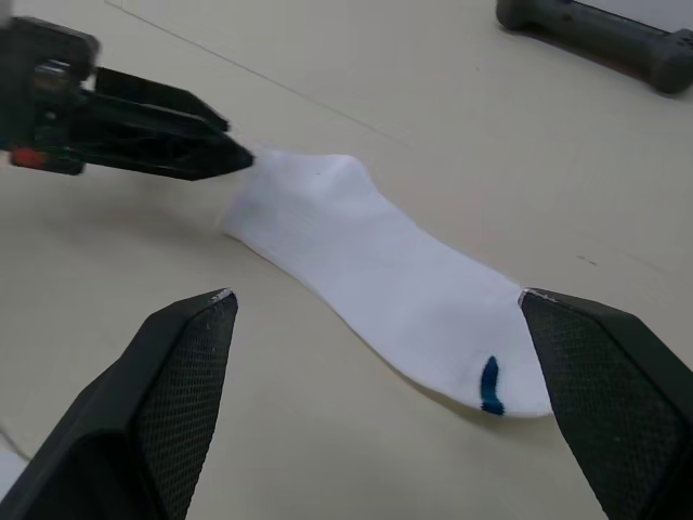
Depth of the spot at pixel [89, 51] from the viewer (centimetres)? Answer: 19.0 cm
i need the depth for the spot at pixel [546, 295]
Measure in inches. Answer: 3.7 in
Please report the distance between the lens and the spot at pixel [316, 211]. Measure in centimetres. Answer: 25.5 cm
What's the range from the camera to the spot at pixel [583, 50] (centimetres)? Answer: 43.7 cm
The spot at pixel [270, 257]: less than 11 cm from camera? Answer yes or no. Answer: no
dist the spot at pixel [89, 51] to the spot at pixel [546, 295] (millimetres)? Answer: 213 mm
